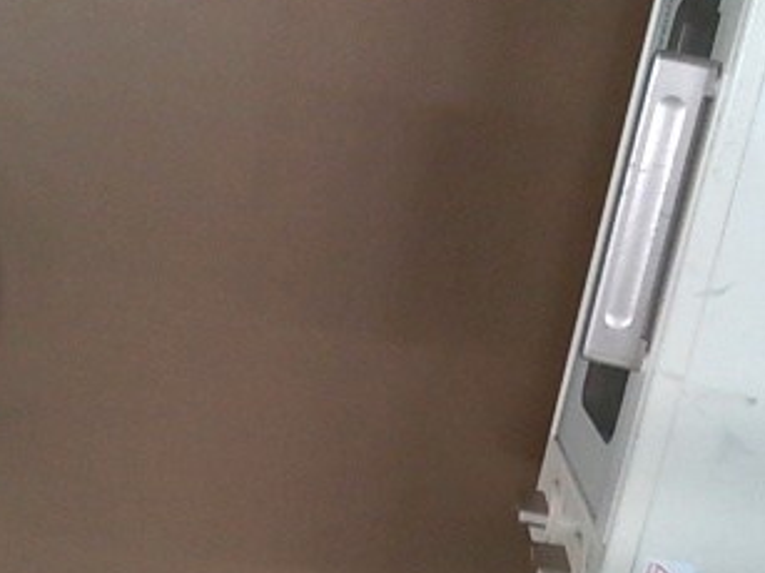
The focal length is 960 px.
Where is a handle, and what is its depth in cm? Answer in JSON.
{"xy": [681, 78], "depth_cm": 39.4}
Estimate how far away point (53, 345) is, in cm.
61.3
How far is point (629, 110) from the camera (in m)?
0.565
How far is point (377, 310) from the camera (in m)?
0.608
